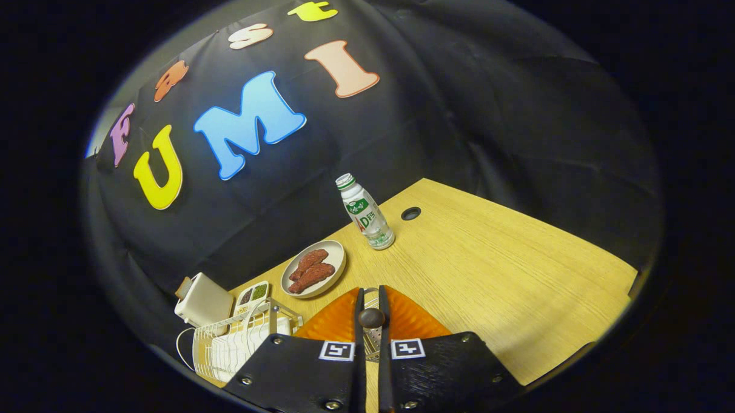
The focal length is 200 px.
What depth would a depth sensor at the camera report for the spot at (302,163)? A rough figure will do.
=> About 59 centimeters.
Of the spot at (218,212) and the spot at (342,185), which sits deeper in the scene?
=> The spot at (218,212).
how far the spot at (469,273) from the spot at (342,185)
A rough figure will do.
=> About 29 centimeters.
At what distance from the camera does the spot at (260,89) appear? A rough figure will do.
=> About 47 centimeters.
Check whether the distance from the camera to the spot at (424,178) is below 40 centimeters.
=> Nope.
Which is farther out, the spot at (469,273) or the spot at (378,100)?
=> The spot at (378,100).
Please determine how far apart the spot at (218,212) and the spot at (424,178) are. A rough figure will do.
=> About 76 centimeters.
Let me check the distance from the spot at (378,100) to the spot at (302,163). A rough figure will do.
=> About 35 centimeters.
